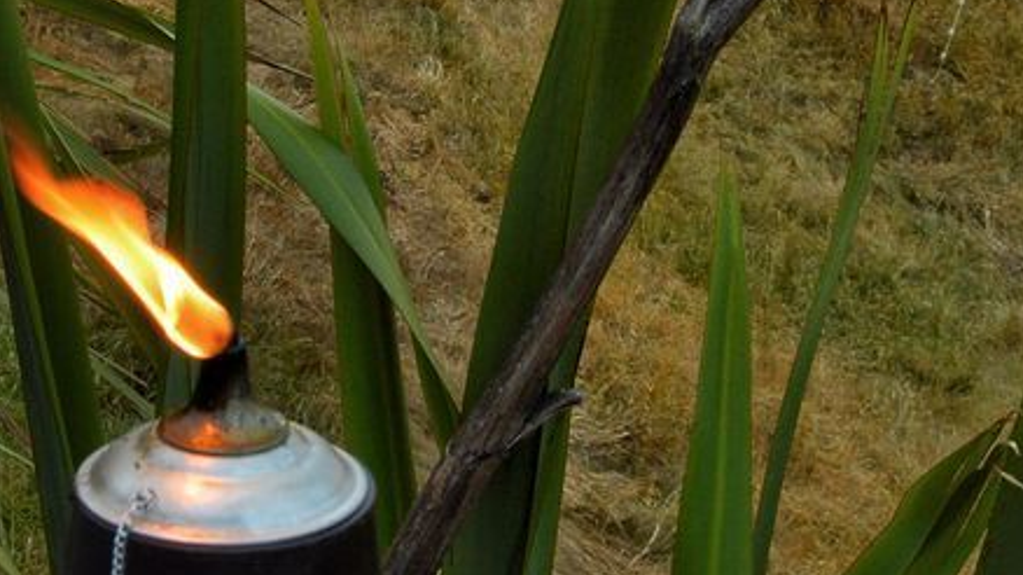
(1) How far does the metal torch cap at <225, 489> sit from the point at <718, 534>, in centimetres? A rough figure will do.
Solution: 41 cm or so.
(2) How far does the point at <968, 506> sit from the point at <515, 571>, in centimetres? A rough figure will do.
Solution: 15 cm or so.
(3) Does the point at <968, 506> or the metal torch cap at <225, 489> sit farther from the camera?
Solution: The point at <968, 506> is the more distant one.
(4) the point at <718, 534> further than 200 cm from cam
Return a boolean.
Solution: False
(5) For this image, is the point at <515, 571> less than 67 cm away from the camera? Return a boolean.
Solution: False
